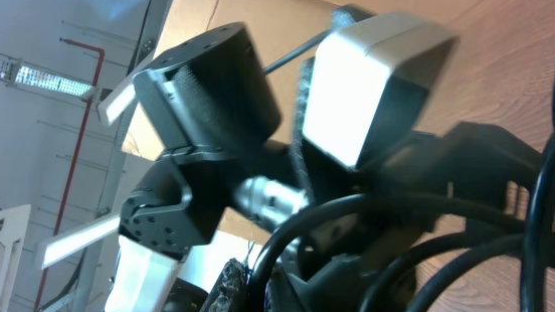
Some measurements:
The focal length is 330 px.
> Please determine how far apart the spot at pixel (485, 174) and the spot at pixel (64, 118) are.
Options: 4.18 m | 6.65 m
4.18 m
> What's the z-distance of the spot at pixel (347, 38) from the camera?
Options: 0.11 m | 0.08 m
0.11 m
> Estimate the real-world distance between the spot at pixel (347, 38) and the spot at pixel (515, 299).
Options: 0.94 m | 0.45 m
0.45 m
